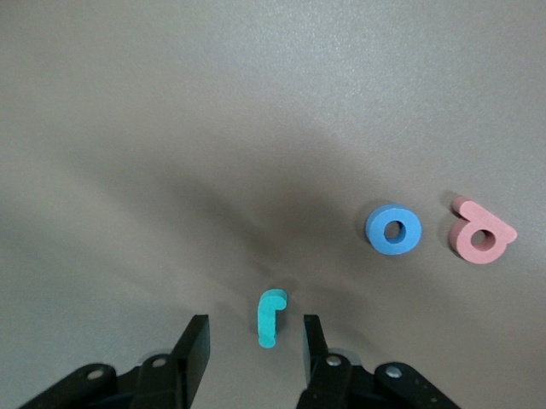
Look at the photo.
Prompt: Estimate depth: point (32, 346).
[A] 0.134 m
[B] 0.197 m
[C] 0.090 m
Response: [B]

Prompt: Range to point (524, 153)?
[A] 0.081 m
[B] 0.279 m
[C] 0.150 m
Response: [C]

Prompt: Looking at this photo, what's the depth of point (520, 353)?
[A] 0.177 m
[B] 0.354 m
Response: [A]

